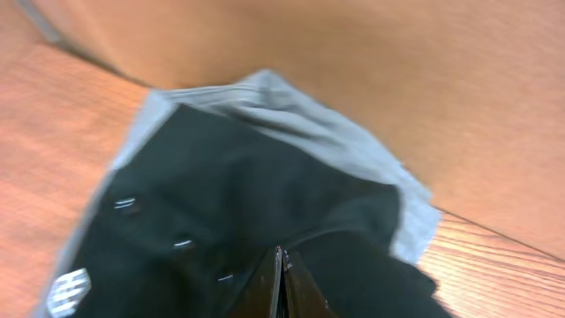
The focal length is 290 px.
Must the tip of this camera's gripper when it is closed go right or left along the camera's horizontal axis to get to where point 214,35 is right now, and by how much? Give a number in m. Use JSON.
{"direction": "left", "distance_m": 0.054}

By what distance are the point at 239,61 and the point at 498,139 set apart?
20.6 cm

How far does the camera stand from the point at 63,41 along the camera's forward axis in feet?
1.115

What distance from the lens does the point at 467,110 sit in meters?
0.193

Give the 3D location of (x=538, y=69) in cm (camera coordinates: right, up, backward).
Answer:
(13.6, 4.8, -15.2)

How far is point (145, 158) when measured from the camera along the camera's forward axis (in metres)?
0.228

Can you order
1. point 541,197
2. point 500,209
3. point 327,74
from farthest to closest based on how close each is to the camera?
point 500,209 → point 541,197 → point 327,74

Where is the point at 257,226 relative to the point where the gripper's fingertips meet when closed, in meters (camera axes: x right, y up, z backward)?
(-0.020, -0.020, -0.135)

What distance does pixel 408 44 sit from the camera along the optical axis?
0.549 ft

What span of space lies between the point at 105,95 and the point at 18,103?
0.089 meters

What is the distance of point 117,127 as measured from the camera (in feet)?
1.065

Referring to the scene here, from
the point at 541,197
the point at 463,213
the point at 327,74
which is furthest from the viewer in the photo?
the point at 463,213

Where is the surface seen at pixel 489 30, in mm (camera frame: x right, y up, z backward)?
(104, 66, -144)

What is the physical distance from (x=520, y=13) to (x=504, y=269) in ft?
0.979

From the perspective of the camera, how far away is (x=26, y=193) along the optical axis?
281 millimetres

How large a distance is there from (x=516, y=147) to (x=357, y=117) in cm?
11.6

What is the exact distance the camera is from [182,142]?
23.1 centimetres

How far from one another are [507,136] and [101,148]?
37.4 cm

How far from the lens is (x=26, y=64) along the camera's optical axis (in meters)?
0.343

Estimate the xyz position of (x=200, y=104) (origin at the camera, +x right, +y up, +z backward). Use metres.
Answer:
(-0.069, 0.046, -0.237)

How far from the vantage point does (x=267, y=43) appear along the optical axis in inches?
8.28

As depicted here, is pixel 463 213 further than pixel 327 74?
Yes

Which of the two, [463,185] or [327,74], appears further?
[463,185]

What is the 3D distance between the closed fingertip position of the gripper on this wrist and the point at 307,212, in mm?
136

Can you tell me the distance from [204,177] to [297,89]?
0.105 m

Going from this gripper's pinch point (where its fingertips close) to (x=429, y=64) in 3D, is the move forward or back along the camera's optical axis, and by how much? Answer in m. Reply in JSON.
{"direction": "forward", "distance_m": 0.079}
